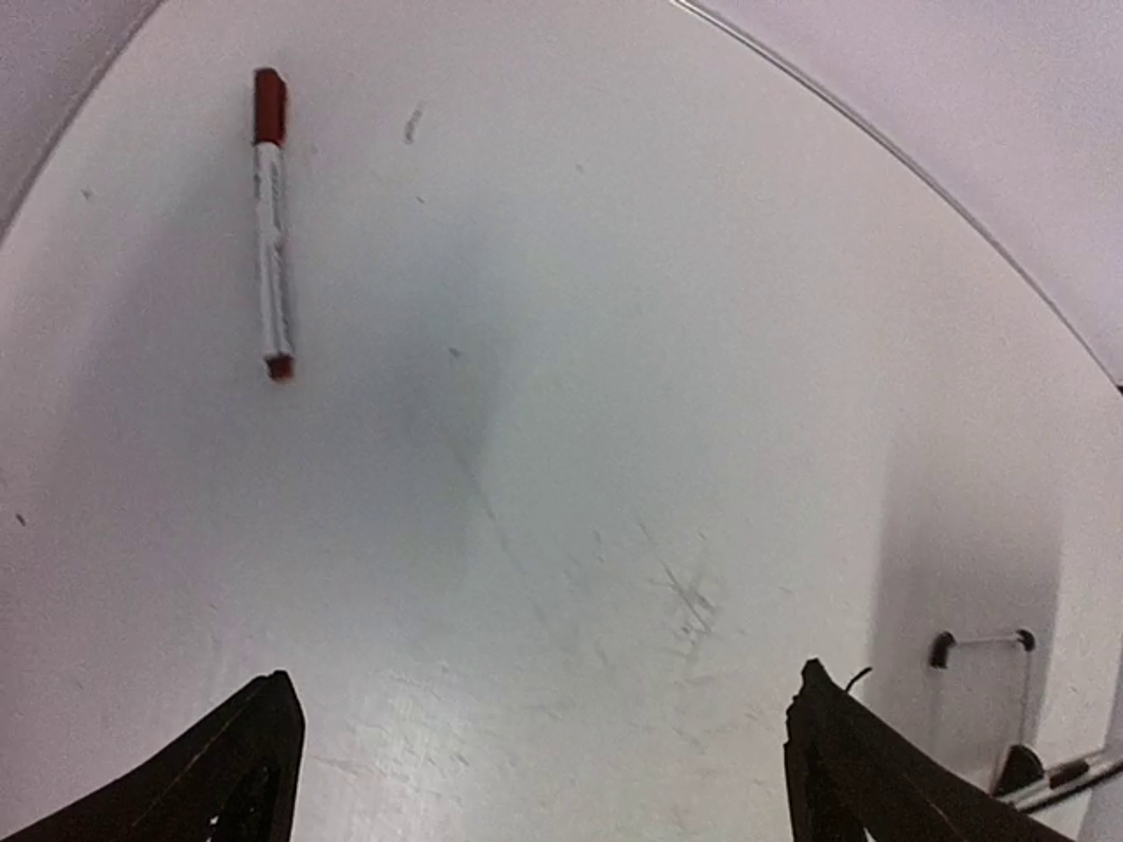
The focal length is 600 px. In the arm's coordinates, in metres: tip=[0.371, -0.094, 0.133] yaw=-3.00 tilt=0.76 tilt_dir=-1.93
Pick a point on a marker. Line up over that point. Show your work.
Marker: at (271, 95)
Where the gripper would land: (402, 613)
Error right in the image ≈ -0.075 m
Error up in the image ≈ 0.211 m
Image right, in the arm's axes = (cos(yaw), sin(yaw)) = (cos(-3.00), sin(-3.00)) = (-0.990, -0.141)
Image up, in the arm's axes = (-sin(yaw), cos(yaw)) = (0.141, -0.990)
Move = error right × image right + error up × image up = -0.075 × (-0.990, -0.141) + 0.211 × (0.141, -0.990) = (0.104, -0.198) m
New position = tip + move = (0.371, -0.094) + (0.104, -0.198) = (0.475, -0.292) m
Length of the move = √(0.104² + (-0.198)²) = 0.224 m
Lined up before moving (within 0.02 m)? 0.224 ≥ 0.02, so no
